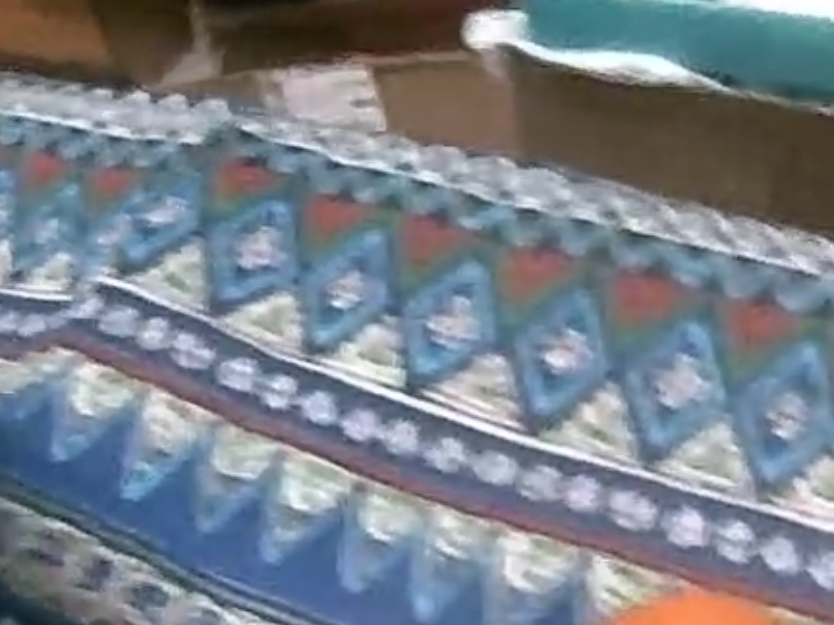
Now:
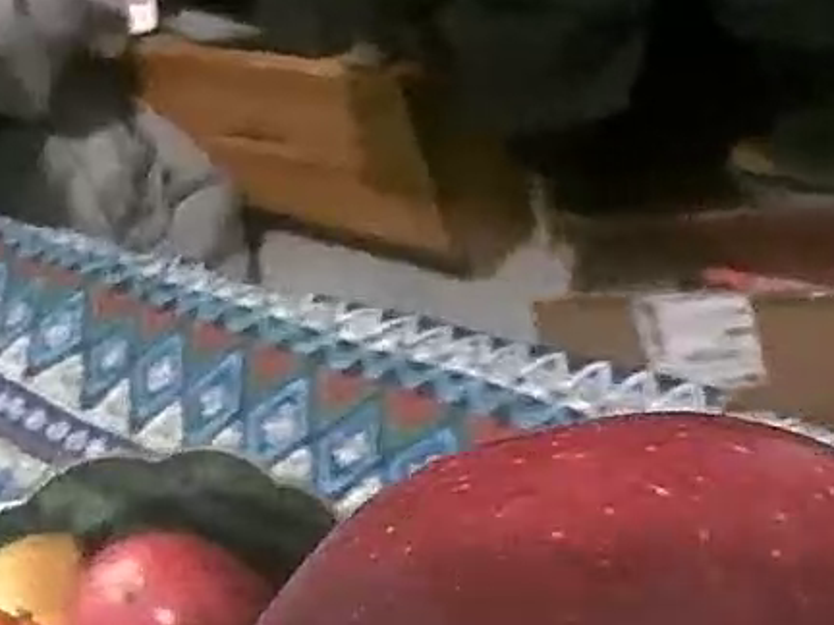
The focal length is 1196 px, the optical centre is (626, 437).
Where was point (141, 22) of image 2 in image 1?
out of view
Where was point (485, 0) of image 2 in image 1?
out of view
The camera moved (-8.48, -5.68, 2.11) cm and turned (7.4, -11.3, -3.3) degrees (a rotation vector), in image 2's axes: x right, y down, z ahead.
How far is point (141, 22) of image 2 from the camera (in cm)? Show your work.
Same point in image 1: out of view, so can't triangulate
Estimated depth ~ 98.8 cm
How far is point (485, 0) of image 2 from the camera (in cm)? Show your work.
Same point in image 1: out of view, so can't triangulate
Estimated depth ~ 59.0 cm
